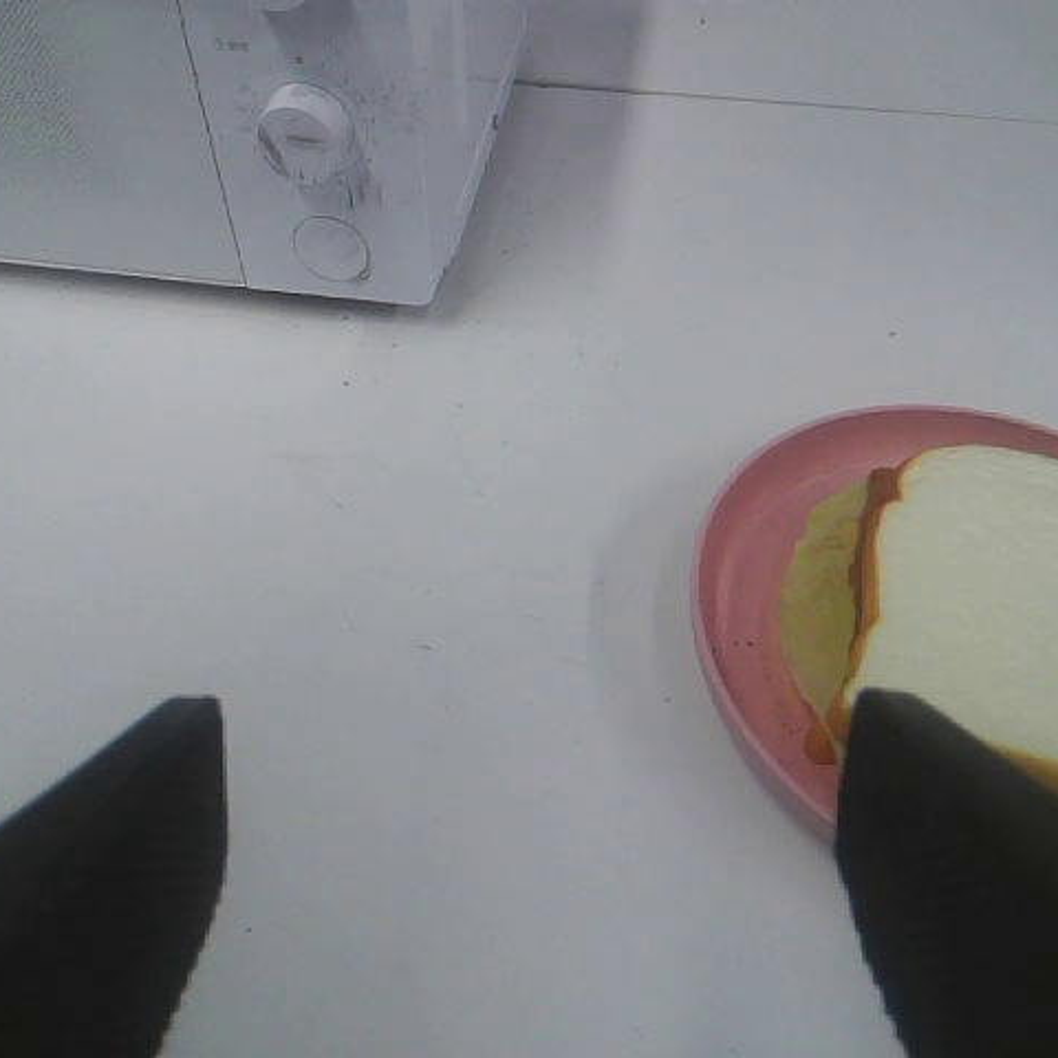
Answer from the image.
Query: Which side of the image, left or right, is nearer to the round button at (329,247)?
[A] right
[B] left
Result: B
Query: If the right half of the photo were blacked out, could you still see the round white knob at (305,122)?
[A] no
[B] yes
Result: B
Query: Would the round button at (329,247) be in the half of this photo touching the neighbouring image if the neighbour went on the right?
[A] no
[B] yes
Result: A
